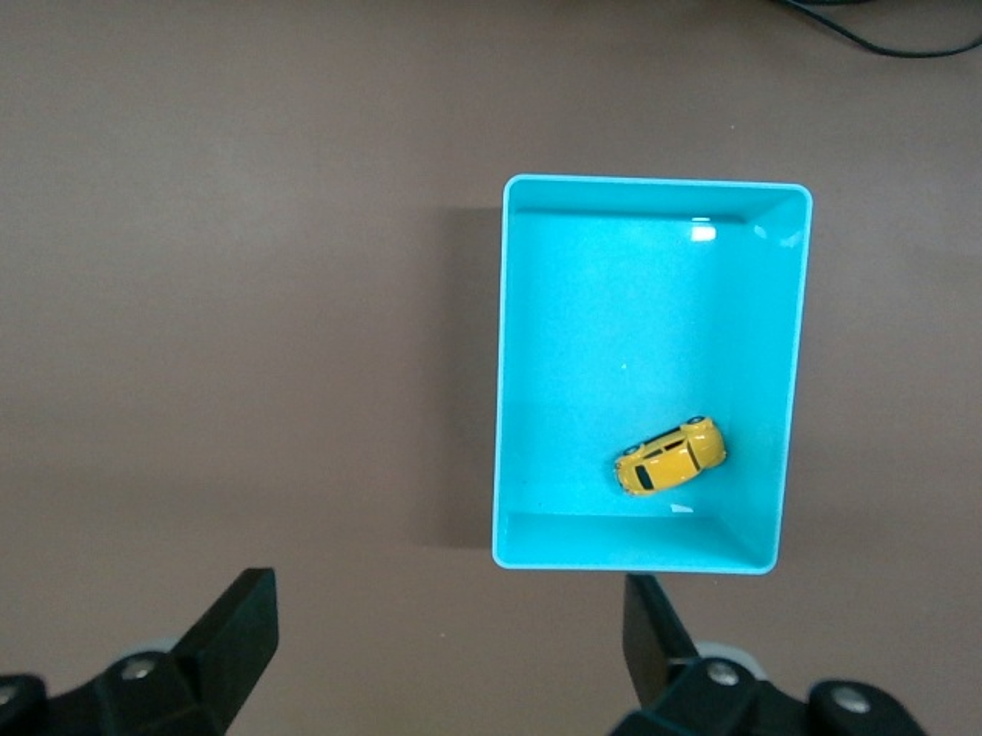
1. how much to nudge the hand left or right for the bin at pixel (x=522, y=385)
4.2 cm to the right.
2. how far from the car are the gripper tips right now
42.1 cm.
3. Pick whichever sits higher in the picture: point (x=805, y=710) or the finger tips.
The finger tips.
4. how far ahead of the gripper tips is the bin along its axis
42.1 cm.
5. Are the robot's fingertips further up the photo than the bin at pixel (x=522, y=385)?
No.
